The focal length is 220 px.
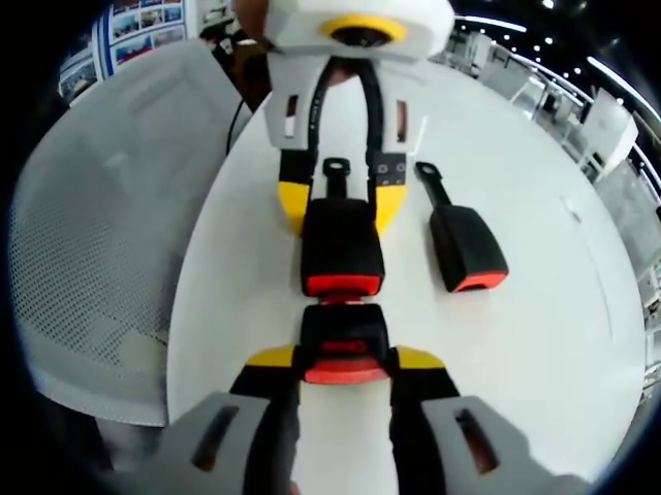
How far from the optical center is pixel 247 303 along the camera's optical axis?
139mm

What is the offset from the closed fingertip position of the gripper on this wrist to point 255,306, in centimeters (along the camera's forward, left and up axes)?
(1.2, 6.0, 2.4)

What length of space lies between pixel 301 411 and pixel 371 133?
0.177 m

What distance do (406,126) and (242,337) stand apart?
0.171 m

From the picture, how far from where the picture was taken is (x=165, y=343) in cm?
12.7

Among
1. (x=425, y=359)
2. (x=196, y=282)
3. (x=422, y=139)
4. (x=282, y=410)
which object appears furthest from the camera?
(x=422, y=139)

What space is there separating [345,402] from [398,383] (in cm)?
5.0

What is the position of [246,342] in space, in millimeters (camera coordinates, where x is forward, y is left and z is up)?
(125, 60, -59)

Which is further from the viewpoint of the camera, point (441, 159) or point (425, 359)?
point (441, 159)

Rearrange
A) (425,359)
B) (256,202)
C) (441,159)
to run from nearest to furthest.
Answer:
(425,359)
(256,202)
(441,159)

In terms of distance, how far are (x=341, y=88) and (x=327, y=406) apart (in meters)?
0.521

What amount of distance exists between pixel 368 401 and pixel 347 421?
18 mm

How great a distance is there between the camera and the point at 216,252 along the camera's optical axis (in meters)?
0.158

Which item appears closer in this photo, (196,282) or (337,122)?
(196,282)

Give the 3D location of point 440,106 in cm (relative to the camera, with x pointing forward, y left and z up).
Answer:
(36.4, -22.6, 32.1)

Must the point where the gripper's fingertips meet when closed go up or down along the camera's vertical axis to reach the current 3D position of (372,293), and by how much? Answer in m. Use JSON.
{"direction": "up", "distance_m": 0.035}

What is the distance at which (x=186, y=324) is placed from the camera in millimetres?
126

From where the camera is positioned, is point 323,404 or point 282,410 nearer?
point 282,410

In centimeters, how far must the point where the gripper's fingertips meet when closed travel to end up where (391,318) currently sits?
3.8

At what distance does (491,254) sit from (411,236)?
2.66 inches

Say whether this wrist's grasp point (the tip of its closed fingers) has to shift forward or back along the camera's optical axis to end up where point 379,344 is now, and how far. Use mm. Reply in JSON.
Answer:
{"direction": "back", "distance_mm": 18}

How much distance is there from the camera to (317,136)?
122 millimetres

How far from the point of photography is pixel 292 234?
169 millimetres

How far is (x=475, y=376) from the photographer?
0.375 feet

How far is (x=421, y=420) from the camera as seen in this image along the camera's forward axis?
0.168ft

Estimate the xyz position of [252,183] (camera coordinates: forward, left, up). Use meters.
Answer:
(0.200, 0.086, 0.069)

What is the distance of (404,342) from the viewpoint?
129mm
